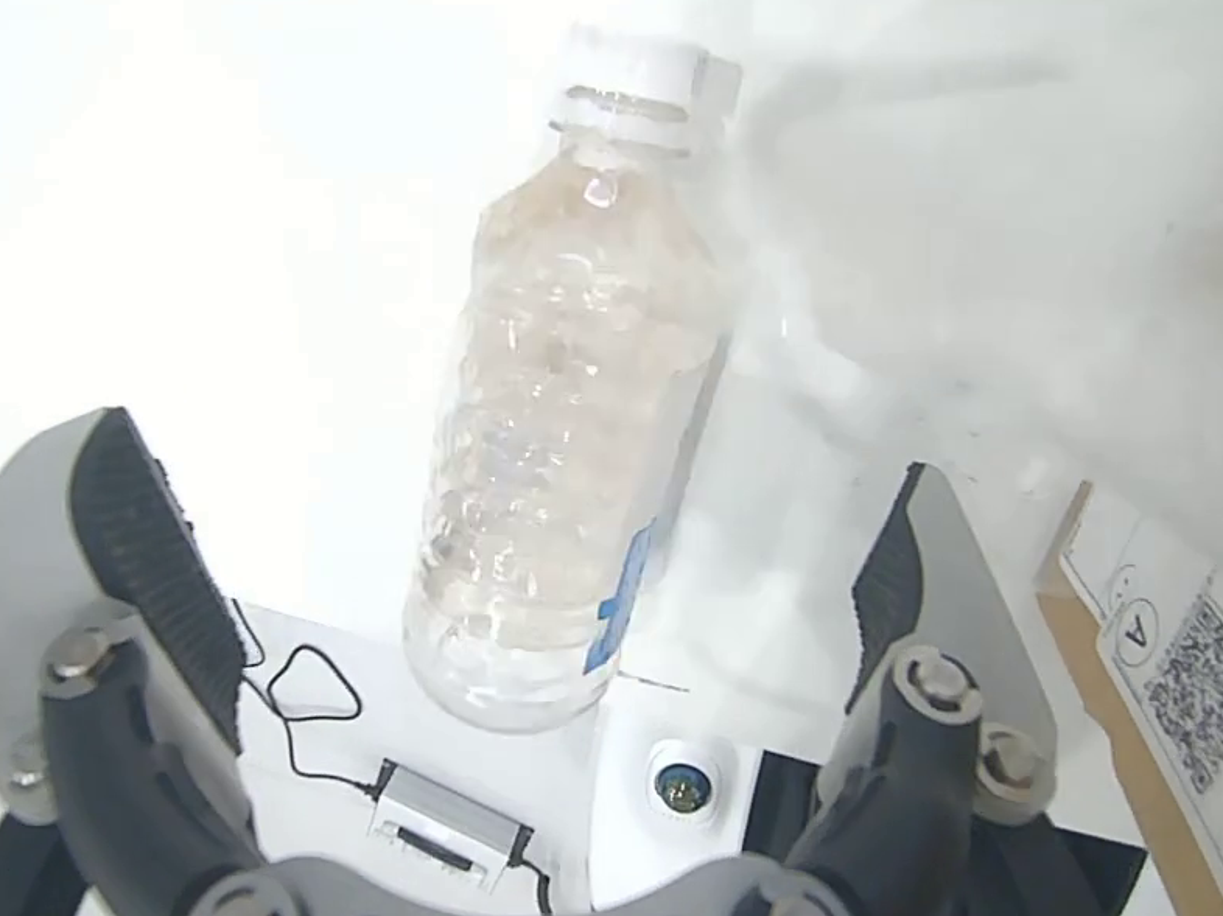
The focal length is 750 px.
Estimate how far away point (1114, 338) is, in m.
0.18
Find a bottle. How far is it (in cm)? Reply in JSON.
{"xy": [595, 305], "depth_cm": 15.8}
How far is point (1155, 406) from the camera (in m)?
0.18
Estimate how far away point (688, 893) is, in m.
0.06
